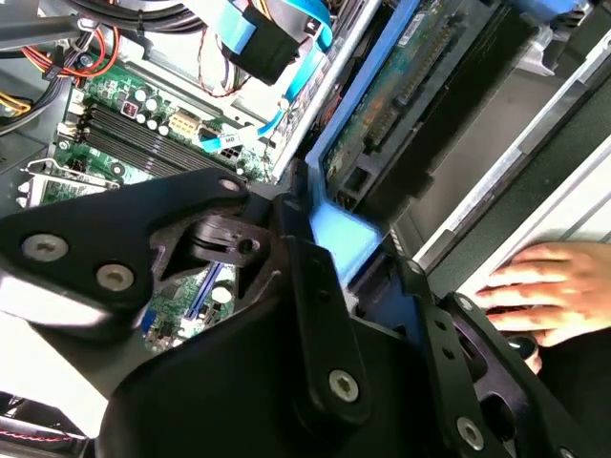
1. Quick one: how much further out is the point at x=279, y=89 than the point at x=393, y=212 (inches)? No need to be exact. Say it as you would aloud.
seven inches
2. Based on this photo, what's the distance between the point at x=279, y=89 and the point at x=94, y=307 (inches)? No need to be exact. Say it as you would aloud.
ten inches
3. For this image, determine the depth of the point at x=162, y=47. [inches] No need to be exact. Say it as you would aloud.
eleven inches
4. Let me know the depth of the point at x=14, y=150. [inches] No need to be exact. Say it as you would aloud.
eleven inches
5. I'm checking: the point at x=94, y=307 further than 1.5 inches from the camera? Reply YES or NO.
YES
